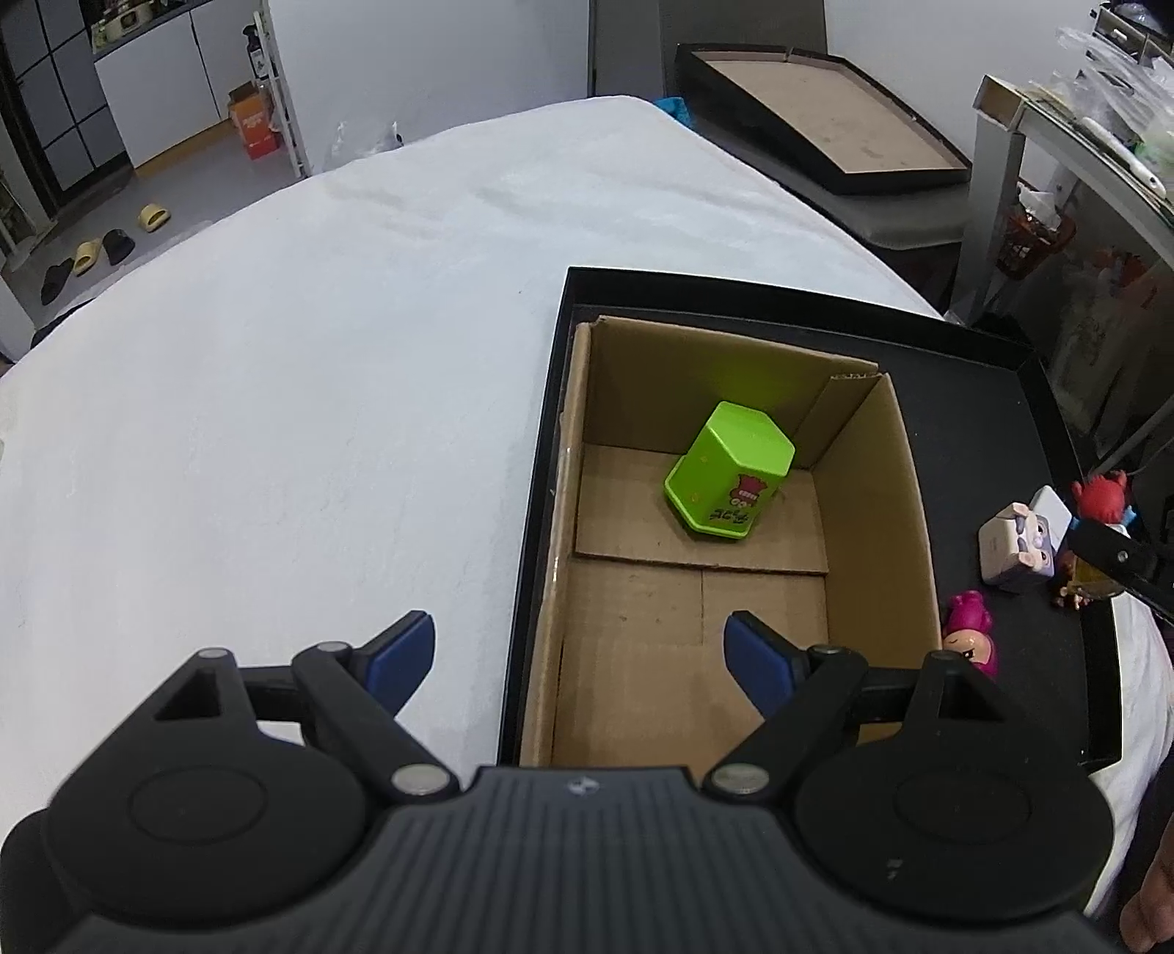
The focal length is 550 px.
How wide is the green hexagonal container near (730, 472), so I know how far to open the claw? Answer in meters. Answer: My estimate is 0.048 meters.
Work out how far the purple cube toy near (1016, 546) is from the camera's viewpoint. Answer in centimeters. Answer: Somewhere near 26.2 centimeters.
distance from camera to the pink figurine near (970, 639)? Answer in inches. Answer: Roughly 9.6 inches from the viewpoint.
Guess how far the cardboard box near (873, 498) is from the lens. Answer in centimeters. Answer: I'd say 24.2 centimeters.
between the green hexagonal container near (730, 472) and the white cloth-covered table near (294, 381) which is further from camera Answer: The white cloth-covered table is the farther one.
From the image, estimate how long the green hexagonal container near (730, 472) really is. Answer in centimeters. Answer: About 7.2 centimeters.
